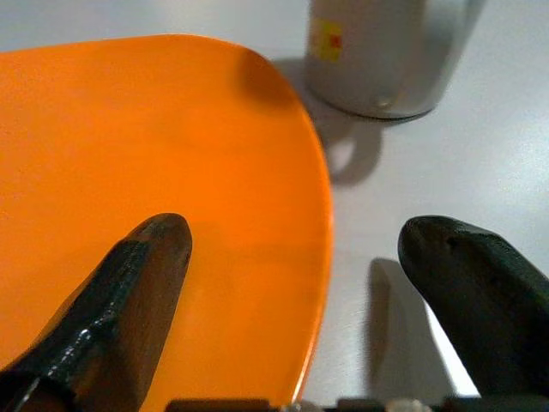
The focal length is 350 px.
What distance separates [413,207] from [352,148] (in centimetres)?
4.0

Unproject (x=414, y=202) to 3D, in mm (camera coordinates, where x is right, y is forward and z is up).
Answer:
(53, 131, 0)

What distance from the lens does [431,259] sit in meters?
0.086

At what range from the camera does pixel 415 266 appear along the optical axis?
93 millimetres

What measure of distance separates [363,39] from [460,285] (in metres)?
0.102

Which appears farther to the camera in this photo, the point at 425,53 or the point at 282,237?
the point at 425,53

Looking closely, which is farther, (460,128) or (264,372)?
(460,128)

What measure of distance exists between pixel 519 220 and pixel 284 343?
0.326ft

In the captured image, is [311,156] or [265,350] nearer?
[265,350]

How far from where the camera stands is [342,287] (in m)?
0.111

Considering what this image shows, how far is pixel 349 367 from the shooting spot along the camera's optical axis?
9.6 cm

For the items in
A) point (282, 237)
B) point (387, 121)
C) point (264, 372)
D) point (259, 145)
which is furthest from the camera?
point (387, 121)

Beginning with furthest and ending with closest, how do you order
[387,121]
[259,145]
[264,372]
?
1. [387,121]
2. [259,145]
3. [264,372]

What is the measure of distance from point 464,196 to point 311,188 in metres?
0.062

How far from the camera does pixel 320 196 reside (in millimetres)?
114

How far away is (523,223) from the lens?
0.124 meters

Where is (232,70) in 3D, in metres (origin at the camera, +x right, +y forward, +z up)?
(-0.020, 0.171, 0.065)

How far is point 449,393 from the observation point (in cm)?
9.0

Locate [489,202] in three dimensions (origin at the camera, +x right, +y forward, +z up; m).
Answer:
(0.081, 0.130, 0.000)

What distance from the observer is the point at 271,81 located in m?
0.161

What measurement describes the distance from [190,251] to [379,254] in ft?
0.205

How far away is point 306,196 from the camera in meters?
0.116

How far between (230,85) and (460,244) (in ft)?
0.418
